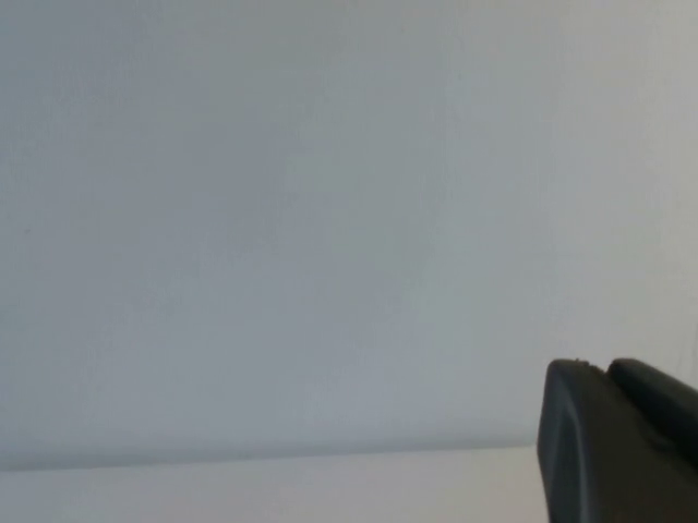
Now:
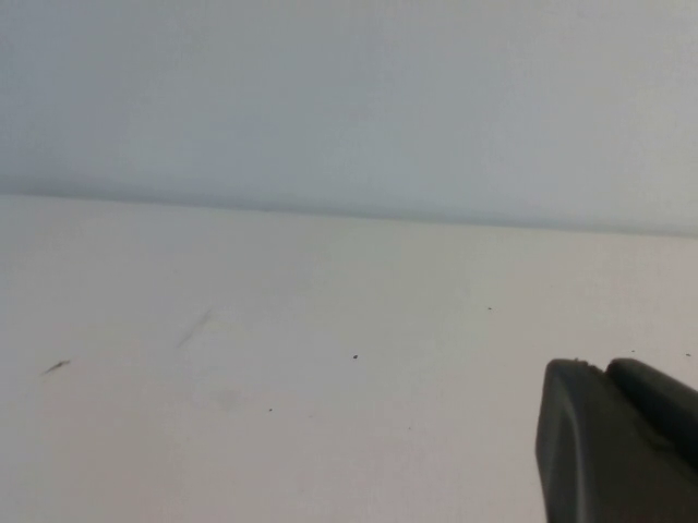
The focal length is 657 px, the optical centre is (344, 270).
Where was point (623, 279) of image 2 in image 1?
hidden
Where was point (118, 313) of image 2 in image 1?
out of view
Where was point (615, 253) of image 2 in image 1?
hidden
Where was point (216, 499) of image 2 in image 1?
out of view
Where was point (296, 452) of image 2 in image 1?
out of view
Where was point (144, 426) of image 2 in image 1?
out of view
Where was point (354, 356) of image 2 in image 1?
out of view
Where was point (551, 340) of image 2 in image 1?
out of view
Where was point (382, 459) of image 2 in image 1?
out of view
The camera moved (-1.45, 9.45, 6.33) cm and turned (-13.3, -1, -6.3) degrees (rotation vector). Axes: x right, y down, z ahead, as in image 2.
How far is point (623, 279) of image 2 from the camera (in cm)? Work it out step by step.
Same point in image 1: hidden, so can't triangulate
Depth ≈ 70.3 cm
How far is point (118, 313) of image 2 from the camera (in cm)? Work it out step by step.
Same point in image 1: out of view, so can't triangulate
Depth ≈ 64.1 cm
